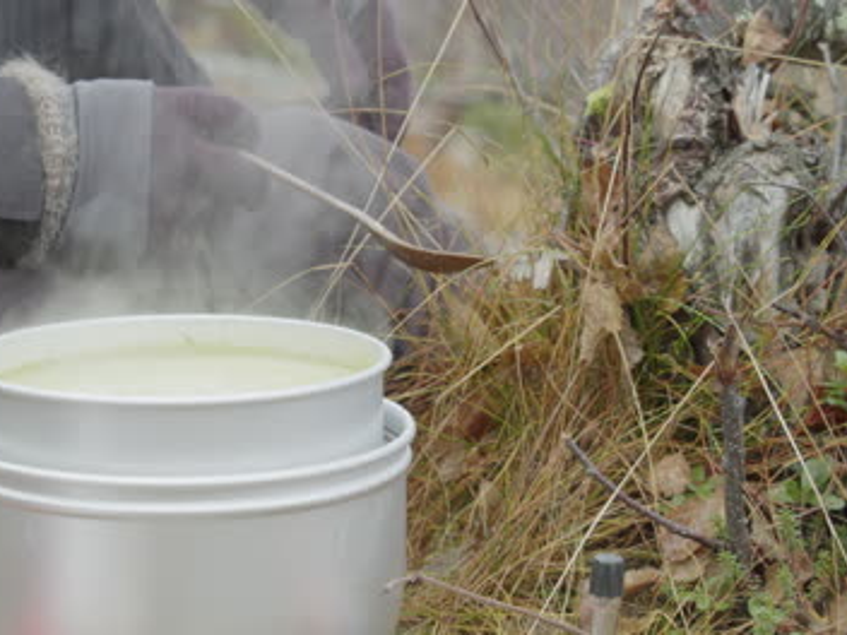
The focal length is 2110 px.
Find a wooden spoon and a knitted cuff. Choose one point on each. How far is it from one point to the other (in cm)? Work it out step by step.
Wooden spoon: pixel (376, 227), depth: about 105.7 cm
Knitted cuff: pixel (51, 147), depth: about 106.3 cm
Difference in the image plane: about 16.8 cm
Depth difference = 106.3 - 105.7 = 0.6 cm
Straight-line distance = sqrt(difference in the image plane^2 + depth difference^2) = sqrt(16.8^2 + 0.6^2) = 16.8 cm
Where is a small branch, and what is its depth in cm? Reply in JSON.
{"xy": [735, 448], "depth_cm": 96.4}
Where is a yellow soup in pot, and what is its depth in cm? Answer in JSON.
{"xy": [181, 369], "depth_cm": 98.2}
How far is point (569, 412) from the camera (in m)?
1.113
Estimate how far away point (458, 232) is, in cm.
118.4
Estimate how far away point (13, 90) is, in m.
1.063
